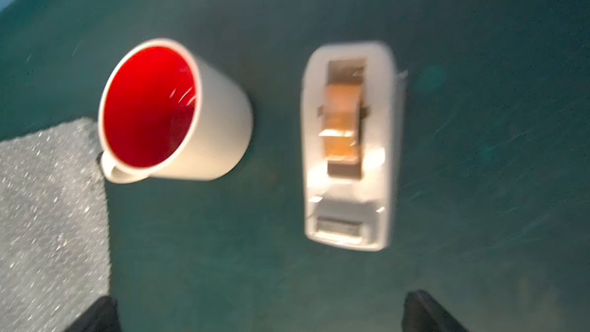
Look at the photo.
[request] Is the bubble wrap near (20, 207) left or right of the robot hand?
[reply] Left!
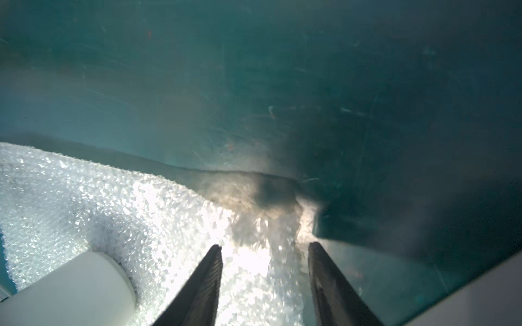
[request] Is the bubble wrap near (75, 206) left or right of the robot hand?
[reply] Left!
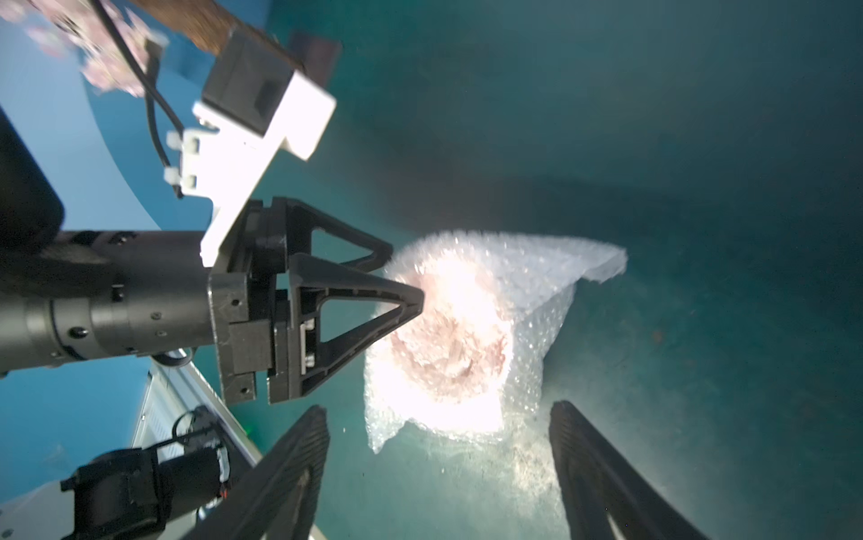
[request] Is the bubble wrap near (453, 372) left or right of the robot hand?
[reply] Right!
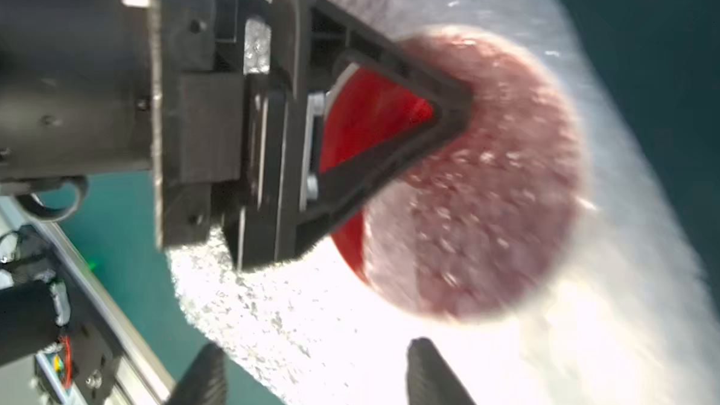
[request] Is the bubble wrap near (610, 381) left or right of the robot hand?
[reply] Right!
